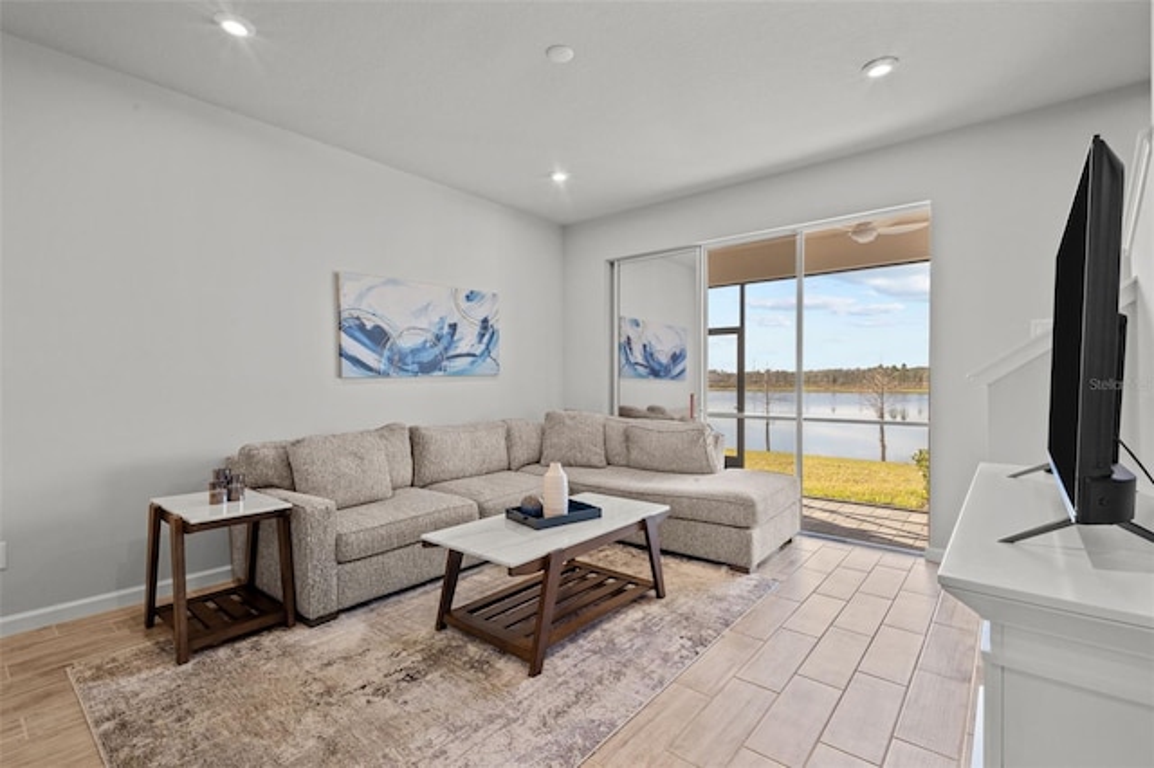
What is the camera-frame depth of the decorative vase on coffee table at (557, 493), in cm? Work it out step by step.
Edges: (555, 461), (555, 516)
True span across the view ≈ 26.5 cm
Span in the image = 516 − 461 = 55 px
Focal length ≈ 550 px
Distance = focal length × true span / span in the image = 550 × 26.5 / 55 = 265.0 cm
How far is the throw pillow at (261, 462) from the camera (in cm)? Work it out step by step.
Edges: (227, 464), (290, 465)
True span across the view ≈ 34.0 cm
Span in the image = √((290 − 227)² + (465 − 464)²) = 63 px
Distance = focal length × true span / span in the image = 550 × 34.0 / 63 = 296.8 cm
